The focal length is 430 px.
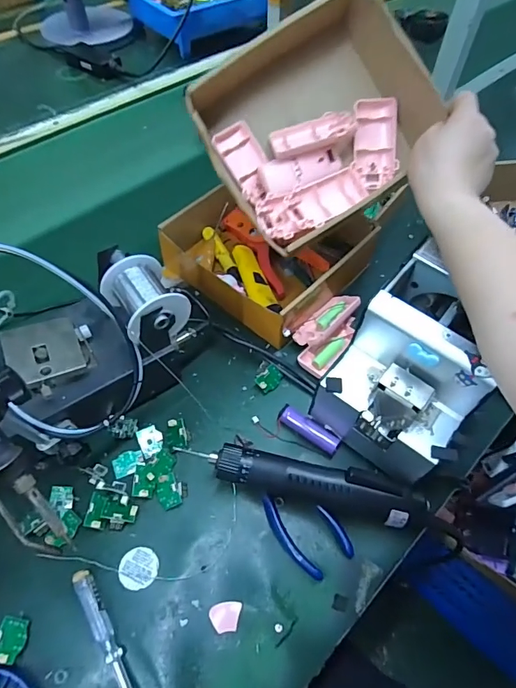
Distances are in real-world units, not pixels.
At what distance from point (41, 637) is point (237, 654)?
165 mm

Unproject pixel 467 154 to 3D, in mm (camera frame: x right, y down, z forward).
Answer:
(189, -171, 386)

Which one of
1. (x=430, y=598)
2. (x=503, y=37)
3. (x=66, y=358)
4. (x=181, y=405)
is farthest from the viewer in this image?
(x=503, y=37)

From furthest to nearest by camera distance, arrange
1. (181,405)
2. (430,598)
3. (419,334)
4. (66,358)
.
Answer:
(430,598)
(181,405)
(66,358)
(419,334)

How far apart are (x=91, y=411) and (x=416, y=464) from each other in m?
0.317

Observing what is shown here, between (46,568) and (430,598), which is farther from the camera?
(430,598)

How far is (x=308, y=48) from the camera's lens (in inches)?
18.51

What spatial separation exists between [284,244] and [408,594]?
3.067 feet

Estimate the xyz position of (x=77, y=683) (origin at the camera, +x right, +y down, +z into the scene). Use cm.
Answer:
(-14.4, 27.1, 35.3)

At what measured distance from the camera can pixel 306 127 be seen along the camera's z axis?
0.488m

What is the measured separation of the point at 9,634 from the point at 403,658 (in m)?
0.928

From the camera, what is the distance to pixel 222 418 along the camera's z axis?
48.0 centimetres

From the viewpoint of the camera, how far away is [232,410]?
0.485m

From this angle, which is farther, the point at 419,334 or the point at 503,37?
the point at 503,37

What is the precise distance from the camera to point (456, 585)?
0.876 metres

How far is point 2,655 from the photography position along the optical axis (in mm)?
350

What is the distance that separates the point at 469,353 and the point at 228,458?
228 millimetres

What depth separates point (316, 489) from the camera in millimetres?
399

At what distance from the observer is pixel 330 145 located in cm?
47.9

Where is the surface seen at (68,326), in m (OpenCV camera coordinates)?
(-0.186, -0.017, 0.428)

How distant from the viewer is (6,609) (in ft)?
1.257

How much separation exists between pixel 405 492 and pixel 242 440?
0.553 feet

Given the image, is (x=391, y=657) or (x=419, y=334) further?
(x=391, y=657)
